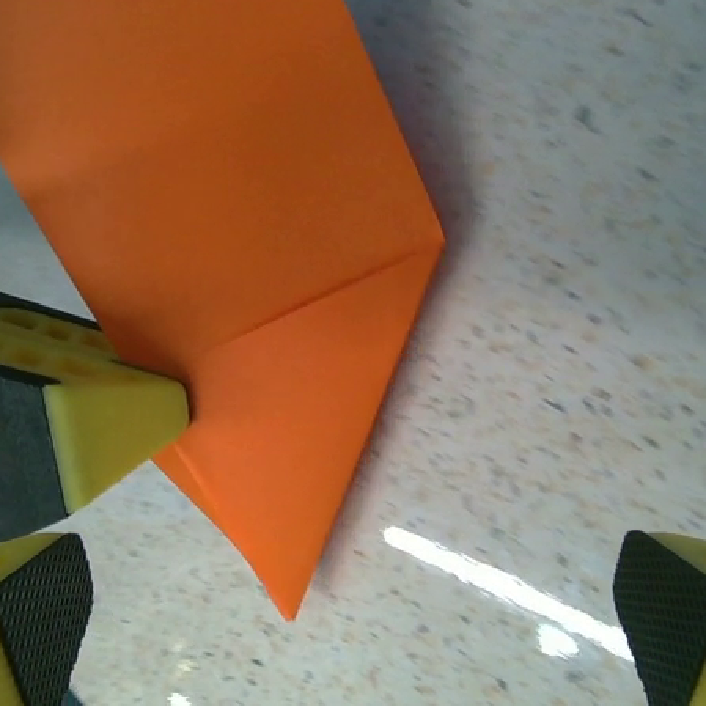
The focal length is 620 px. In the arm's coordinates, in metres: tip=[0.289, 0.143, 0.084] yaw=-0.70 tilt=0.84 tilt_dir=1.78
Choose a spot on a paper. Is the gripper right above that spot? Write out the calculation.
Paper: at (181, 109)
Spot straight below the gripper: (557, 478)
Offset right in the picture ≈ -0.064 m
Offset up in the picture ≈ 0.090 m
Picture right, in the arm's axes = (cos(yaw), sin(yaw)) = (cos(-0.70), sin(-0.70)) = (0.765, -0.644)
Picture up, in the arm's axes = (-sin(yaw), cos(yaw)) = (0.644, 0.765)
Move = offset right × picture right + offset up × picture up = -0.064 × (0.765, -0.644) + 0.090 × (0.644, 0.765) = (0.009, 0.110) m
New position = tip + move = (0.289, 0.143) + (0.009, 0.110) = (0.298, 0.253) m
Length of the move = √(0.009² + 0.110²) = 0.110 m
Lined up (within 0.02 m)? 0.110 ≥ 0.02, so no
